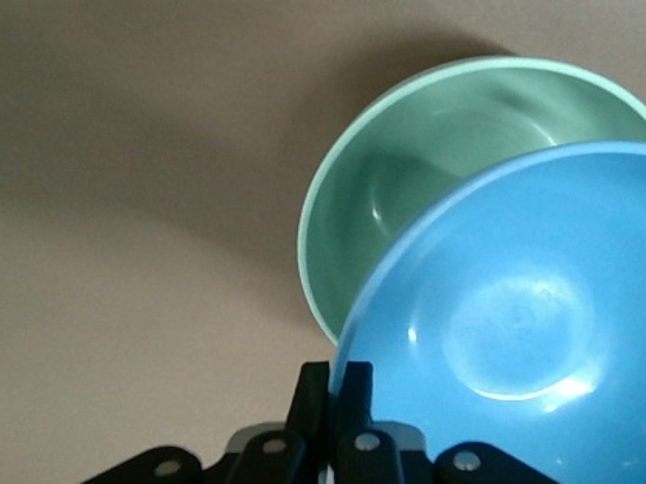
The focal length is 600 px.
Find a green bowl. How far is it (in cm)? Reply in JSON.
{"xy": [416, 165], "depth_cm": 23.8}
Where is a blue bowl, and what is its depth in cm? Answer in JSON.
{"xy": [589, 332], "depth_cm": 18.2}
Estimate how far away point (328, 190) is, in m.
0.223
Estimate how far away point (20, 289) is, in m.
0.271
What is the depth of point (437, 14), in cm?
23.0
